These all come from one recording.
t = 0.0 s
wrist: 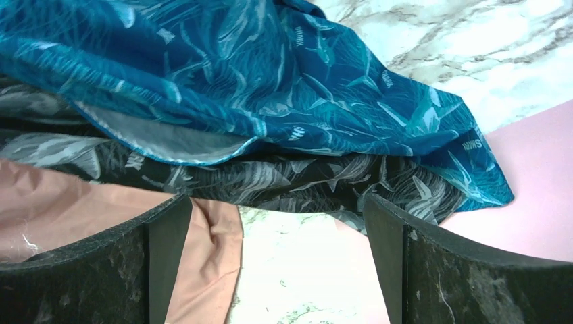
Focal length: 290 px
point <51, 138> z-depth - 165 millimeters
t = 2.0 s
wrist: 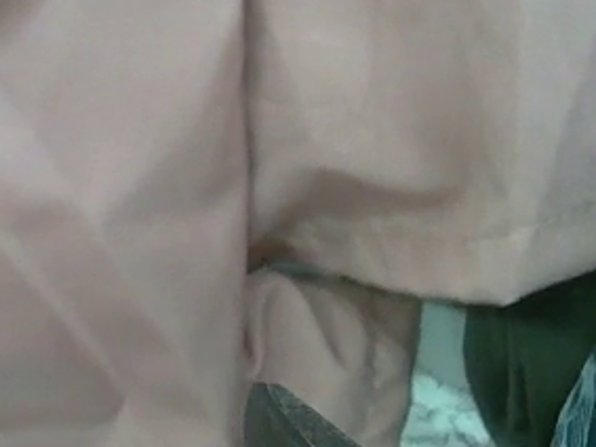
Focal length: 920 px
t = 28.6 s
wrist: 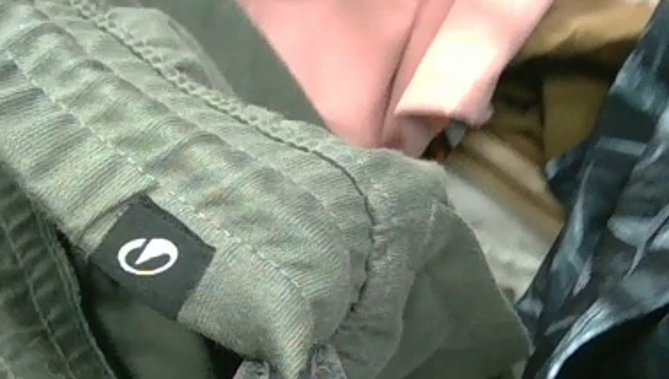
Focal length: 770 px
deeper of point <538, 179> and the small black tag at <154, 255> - Point <538, 179>
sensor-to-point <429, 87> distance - 416 millimeters
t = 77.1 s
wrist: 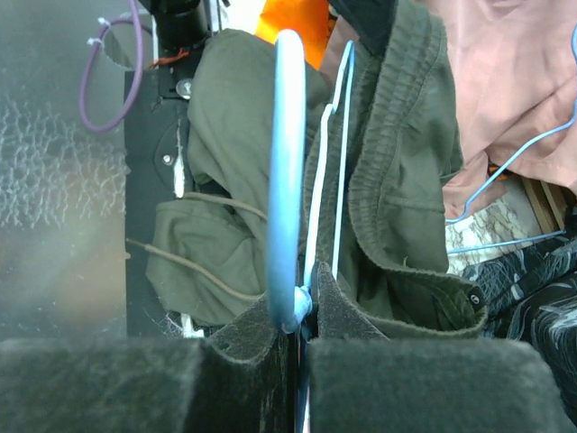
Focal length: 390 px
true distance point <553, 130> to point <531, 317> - 225 millimeters
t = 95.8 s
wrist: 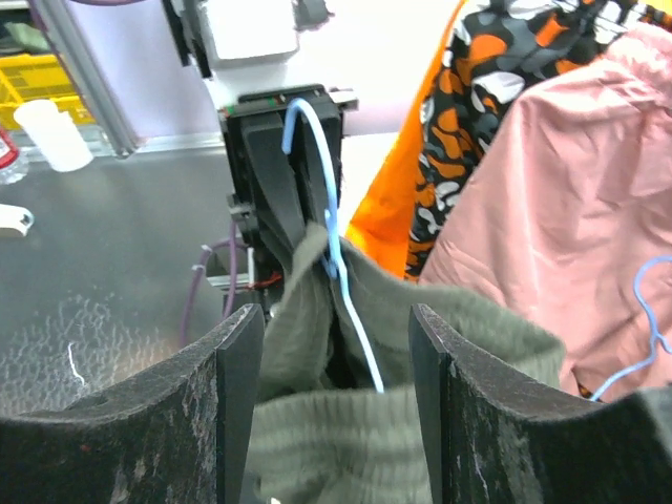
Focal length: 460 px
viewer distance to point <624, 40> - 289 millimeters
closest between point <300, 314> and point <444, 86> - Point <300, 314>
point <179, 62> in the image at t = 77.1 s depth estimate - 520 millimeters
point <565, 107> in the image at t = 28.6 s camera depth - 499 millimeters
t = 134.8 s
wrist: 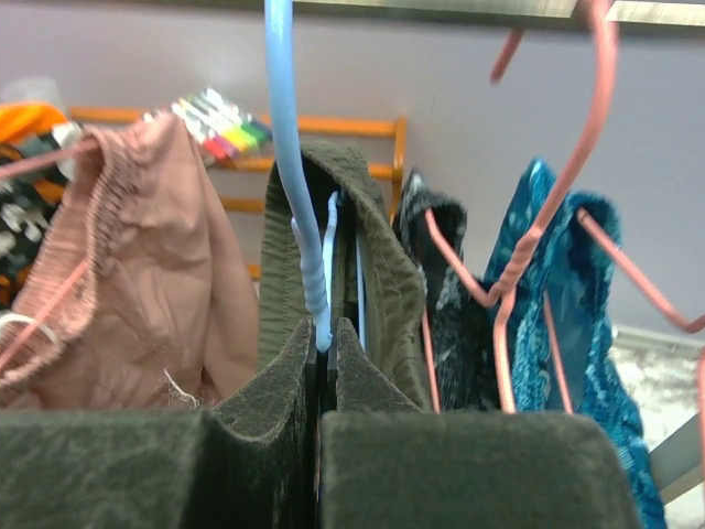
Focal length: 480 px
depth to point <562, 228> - 262 millimeters
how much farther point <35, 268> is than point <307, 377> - 249 millimeters
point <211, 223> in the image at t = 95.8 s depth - 700 millimeters
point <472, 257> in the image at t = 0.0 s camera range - 67 millimeters
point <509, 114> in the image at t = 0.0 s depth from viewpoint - 297 millimeters
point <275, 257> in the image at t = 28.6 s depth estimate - 135 millimeters
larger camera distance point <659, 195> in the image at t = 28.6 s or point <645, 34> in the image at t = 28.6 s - Point <645, 34> in the image at t = 28.6 s
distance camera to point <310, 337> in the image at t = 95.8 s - 250 millimeters
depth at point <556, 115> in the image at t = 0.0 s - 277 millimeters
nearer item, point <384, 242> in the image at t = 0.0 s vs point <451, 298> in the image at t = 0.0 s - Point <451, 298> in the image at t = 0.0 s
